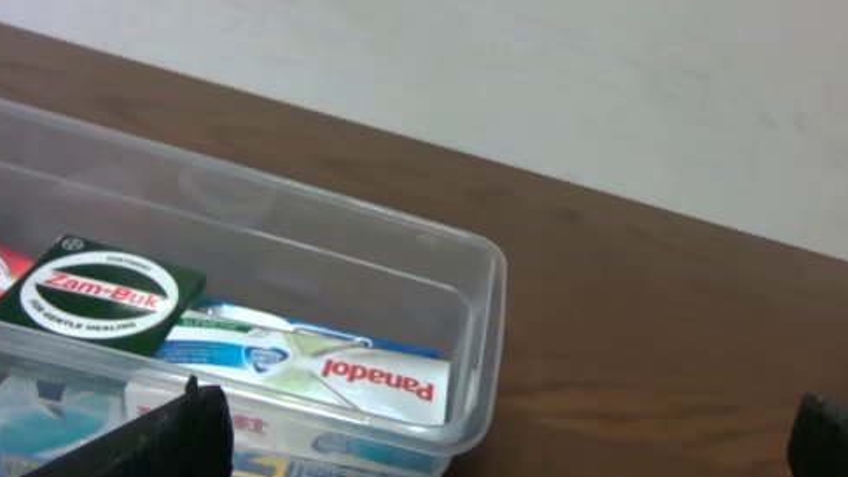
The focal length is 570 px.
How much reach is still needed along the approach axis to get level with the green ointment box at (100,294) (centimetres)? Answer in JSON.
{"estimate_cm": 13.1}
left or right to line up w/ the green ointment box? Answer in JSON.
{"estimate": "left"}
